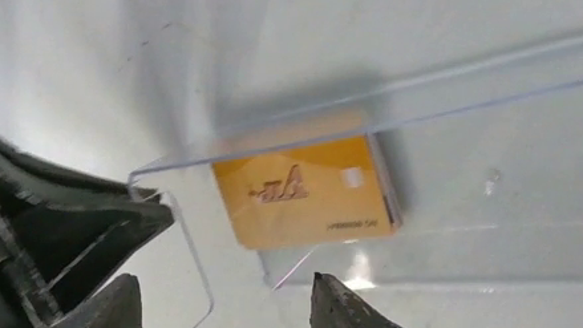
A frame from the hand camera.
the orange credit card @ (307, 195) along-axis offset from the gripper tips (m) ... 0.090
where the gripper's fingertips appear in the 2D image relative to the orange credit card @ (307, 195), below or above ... below
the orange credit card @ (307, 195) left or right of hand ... right
